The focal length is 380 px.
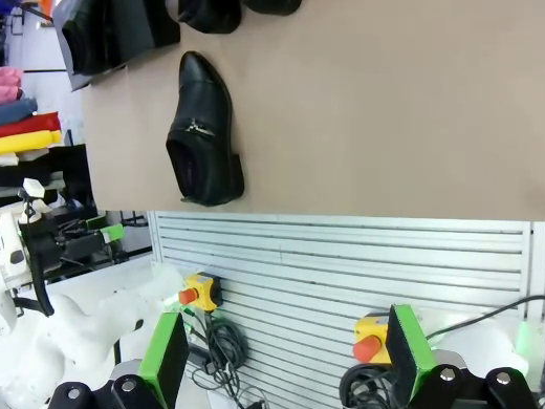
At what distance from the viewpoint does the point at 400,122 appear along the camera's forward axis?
438 millimetres

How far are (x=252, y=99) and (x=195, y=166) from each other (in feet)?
0.453

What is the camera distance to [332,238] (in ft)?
2.303

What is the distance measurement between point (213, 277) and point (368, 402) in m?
0.483

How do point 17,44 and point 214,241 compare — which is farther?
point 17,44

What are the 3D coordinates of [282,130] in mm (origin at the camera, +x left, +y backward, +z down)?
(-15, -560, -110)

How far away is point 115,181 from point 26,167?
3.859 feet

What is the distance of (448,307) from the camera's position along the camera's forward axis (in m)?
0.569

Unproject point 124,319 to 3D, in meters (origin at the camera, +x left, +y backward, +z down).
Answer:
(0.380, -0.895, 0.292)

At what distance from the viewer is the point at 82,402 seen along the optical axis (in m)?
0.088

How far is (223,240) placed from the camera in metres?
0.909

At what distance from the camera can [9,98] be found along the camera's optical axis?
169.0 centimetres

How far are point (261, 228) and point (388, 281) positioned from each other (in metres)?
0.302

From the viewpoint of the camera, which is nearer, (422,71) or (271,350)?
(422,71)

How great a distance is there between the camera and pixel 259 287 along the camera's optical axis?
0.859m

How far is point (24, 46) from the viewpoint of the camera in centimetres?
440.0

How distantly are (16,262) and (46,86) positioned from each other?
4.313 m

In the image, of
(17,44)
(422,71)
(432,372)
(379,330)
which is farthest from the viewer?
(17,44)

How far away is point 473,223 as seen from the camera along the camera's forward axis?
1.716 feet

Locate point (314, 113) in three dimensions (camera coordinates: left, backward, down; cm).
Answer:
(-5.8, -51.6, -12.6)

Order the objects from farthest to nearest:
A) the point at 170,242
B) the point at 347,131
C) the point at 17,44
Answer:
the point at 17,44
the point at 170,242
the point at 347,131

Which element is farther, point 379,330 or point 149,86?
point 149,86

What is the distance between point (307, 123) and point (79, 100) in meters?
3.369
